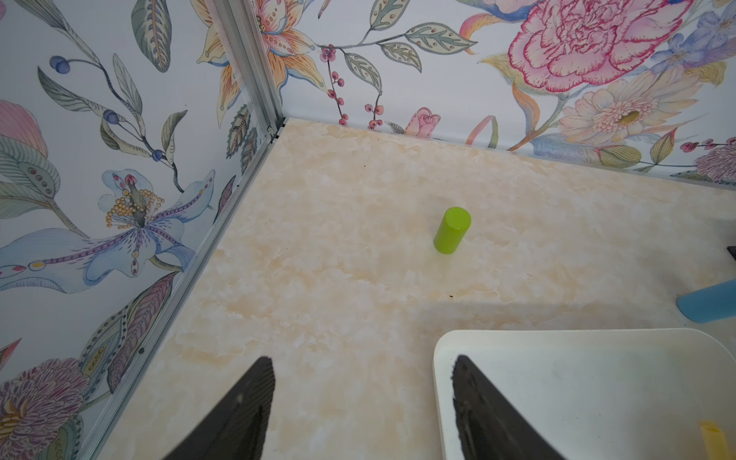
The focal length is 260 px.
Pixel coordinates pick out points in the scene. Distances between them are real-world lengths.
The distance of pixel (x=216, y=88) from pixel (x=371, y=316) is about 14.3 inches.
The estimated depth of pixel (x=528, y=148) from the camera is 17.4 inches.
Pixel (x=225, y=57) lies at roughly 14.4 inches from the camera.
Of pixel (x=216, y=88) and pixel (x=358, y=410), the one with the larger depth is pixel (x=216, y=88).
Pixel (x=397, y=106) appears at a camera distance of 17.0 inches.
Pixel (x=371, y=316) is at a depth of 11.6 inches.
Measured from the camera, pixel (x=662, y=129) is 14.6 inches away.
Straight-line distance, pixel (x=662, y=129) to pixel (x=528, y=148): 6.3 inches.
